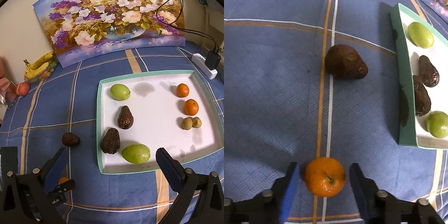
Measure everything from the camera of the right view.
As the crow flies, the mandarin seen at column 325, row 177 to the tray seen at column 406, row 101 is 0.123 meters.
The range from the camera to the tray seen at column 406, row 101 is 0.156 meters.
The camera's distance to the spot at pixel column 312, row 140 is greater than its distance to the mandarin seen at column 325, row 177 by 0.024 meters.
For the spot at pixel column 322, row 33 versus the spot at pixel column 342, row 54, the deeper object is the spot at pixel column 322, row 33.
